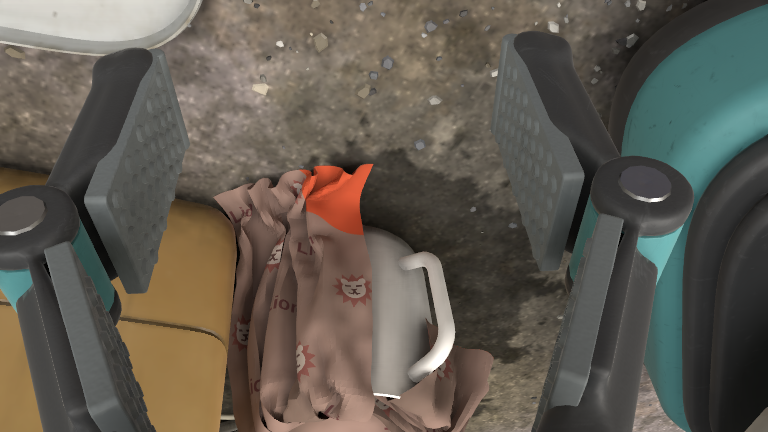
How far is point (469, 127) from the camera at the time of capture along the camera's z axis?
1.893ft

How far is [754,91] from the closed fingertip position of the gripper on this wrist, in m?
0.37

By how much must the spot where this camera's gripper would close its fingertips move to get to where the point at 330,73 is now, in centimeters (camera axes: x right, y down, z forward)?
(-3.4, -9.4, 39.3)

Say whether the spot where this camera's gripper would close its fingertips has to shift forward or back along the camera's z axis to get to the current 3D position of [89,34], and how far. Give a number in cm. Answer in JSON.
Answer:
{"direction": "forward", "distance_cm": 35.0}

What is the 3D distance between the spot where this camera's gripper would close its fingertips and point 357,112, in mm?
428

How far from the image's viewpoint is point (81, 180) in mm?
105

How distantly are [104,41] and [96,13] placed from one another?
0.02 m

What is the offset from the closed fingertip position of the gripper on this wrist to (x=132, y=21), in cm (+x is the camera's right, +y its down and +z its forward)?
(-17.5, -12.2, 34.6)

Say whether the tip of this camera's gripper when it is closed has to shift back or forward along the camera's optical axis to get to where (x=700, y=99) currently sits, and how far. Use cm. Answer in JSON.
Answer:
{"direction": "forward", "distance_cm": 29.9}

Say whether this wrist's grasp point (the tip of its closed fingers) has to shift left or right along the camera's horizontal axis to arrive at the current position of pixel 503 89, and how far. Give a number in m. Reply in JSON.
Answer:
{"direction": "right", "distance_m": 0.034}

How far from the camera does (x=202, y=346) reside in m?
0.50

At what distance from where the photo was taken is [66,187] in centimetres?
10.3

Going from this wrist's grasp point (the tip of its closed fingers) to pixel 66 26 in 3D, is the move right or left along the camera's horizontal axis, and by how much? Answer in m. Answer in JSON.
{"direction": "left", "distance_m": 0.223}

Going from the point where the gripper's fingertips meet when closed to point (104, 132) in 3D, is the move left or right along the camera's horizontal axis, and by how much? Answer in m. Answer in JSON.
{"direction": "left", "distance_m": 0.038}

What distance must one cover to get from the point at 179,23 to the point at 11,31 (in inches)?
4.76

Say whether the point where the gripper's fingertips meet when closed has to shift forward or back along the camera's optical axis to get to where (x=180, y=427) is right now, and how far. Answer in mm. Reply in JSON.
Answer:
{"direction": "forward", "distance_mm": 315}

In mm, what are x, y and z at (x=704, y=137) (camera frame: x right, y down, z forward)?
(209, -51, 428)

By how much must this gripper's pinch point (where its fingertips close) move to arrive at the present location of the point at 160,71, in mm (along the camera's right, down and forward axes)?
(-35, -8, -5)

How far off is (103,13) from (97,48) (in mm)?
26

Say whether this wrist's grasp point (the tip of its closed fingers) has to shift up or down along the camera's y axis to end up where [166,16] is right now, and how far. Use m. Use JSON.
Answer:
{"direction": "up", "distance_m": 0.125}
